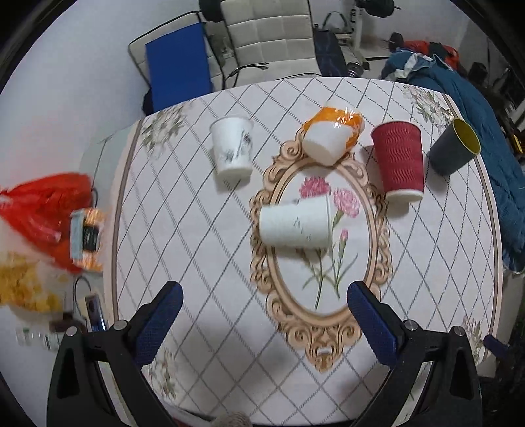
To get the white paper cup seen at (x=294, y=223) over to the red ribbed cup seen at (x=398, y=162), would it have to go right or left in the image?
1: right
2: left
1

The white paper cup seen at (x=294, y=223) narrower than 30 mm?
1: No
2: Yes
1

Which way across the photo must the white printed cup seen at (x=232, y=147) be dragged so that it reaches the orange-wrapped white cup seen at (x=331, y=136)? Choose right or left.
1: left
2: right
2

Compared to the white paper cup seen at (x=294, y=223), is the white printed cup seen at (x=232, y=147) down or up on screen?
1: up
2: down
1

